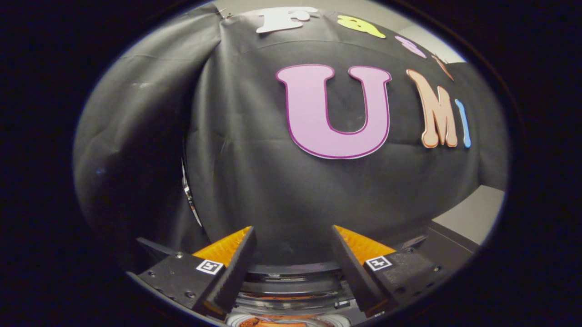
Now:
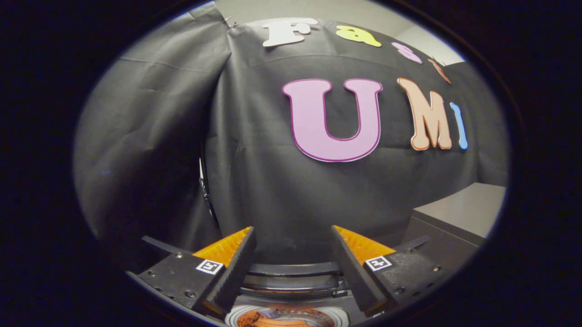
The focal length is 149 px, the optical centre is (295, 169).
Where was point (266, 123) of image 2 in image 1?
[257, 114]
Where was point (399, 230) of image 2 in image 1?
[401, 232]
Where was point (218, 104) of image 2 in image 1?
[201, 93]
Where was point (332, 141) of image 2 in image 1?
[335, 135]
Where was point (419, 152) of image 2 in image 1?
[428, 149]
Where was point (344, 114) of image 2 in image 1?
[349, 104]
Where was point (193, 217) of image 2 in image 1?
[178, 223]
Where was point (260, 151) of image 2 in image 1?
[251, 146]
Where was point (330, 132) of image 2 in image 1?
[333, 124]
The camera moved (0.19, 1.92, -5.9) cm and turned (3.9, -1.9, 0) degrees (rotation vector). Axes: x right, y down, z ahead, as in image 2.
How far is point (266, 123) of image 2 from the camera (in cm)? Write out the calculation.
Same point in image 1: (257, 114)
Lens distortion: too large to triangulate
Depth by eye ≈ 42.8 cm
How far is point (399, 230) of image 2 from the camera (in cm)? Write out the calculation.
Same point in image 1: (401, 232)
Lens distortion: too large to triangulate
Depth by eye ≈ 42.0 cm
